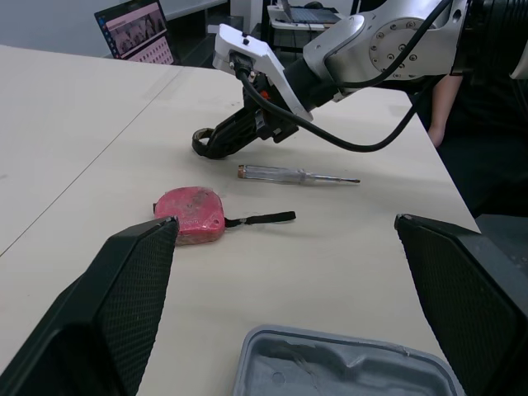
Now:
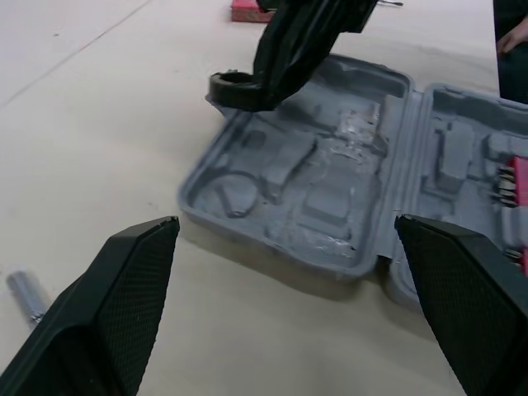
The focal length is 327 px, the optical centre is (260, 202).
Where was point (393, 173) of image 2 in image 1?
out of view
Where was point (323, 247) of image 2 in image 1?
out of view
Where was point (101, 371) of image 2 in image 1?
on the gripper
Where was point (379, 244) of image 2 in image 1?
out of view
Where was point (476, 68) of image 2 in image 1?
hidden
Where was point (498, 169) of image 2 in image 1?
out of view
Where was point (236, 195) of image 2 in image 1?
out of view
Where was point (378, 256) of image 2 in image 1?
out of view
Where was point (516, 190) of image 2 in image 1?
out of view
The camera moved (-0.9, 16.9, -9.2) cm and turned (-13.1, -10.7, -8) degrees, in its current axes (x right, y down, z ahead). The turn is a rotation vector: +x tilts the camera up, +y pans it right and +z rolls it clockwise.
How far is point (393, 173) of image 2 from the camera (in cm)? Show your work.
In image 1: out of view, so can't triangulate
Depth by eye ≈ 22.0 cm
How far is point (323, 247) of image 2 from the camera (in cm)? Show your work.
In image 1: out of view, so can't triangulate
Depth by eye ≈ 19.4 cm
